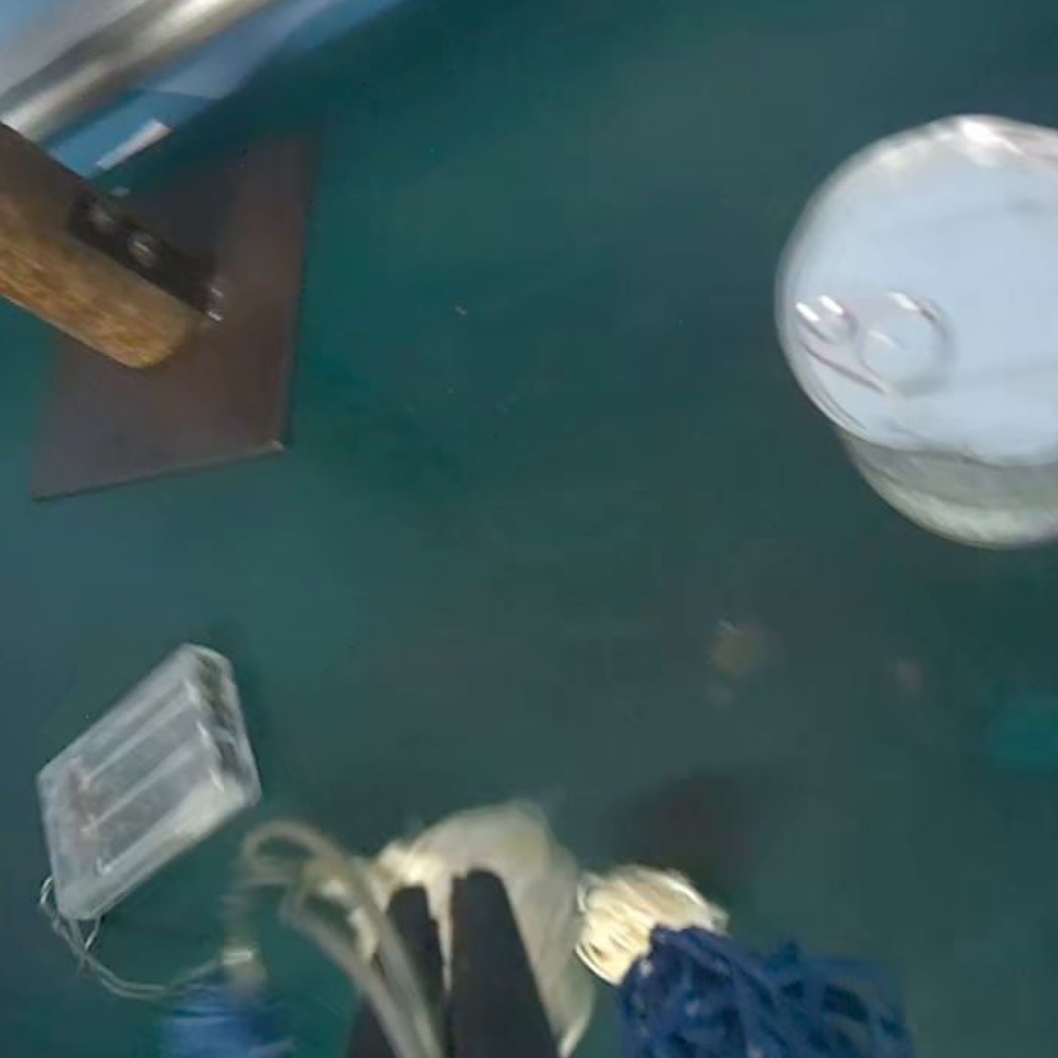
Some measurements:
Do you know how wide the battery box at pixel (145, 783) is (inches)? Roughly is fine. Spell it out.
two inches

